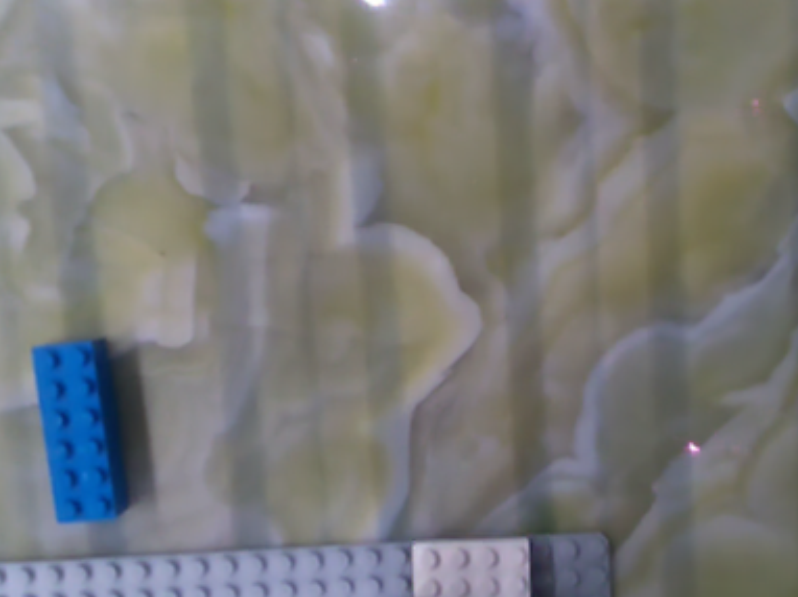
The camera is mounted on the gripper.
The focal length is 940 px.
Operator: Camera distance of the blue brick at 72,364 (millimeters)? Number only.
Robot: 247
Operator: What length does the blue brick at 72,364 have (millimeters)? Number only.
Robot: 47
